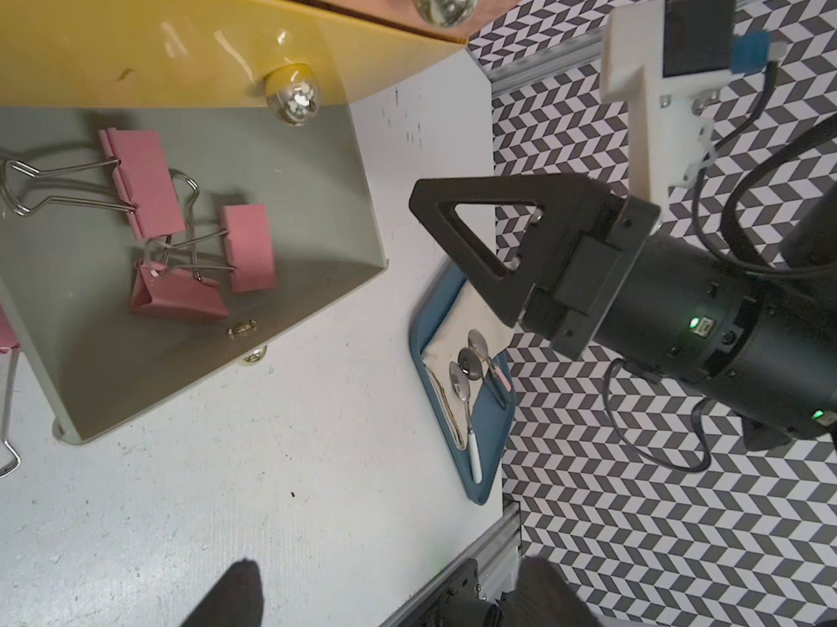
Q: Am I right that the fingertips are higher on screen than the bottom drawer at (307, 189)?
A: no
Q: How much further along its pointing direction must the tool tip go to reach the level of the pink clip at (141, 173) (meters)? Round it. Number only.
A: 0.18
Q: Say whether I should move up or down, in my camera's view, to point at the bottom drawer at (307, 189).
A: up
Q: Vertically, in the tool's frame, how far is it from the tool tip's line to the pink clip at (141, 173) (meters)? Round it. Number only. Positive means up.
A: +0.05
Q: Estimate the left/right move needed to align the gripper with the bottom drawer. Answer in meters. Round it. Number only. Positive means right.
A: -0.04
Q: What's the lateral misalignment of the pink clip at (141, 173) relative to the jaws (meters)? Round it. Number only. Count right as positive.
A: -0.12
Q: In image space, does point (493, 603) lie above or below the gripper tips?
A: below
